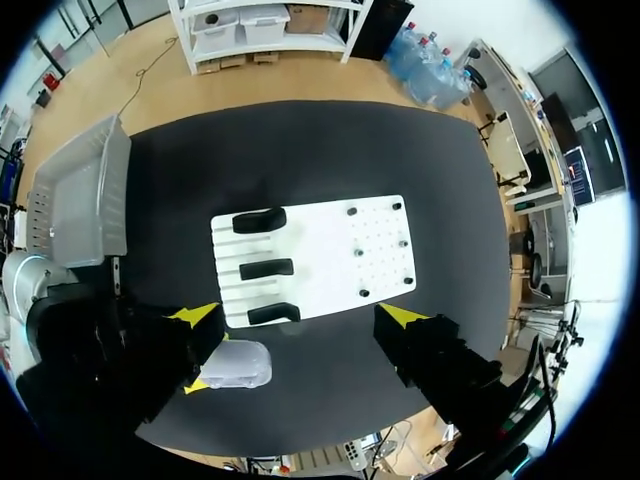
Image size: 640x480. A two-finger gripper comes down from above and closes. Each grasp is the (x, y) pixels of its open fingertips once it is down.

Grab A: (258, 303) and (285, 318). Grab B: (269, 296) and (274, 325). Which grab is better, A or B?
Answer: B

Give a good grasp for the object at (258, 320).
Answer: [[269, 296], [276, 325]]

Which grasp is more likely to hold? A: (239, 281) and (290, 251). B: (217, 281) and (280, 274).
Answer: A

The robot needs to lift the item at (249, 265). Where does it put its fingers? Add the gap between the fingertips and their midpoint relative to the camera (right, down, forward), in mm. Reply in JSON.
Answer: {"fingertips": [[264, 252], [269, 284]], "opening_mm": 42, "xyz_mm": [-52, 46, 268]}

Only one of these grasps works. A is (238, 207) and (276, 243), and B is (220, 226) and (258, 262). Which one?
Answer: A

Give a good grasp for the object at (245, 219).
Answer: [[257, 205], [262, 242]]

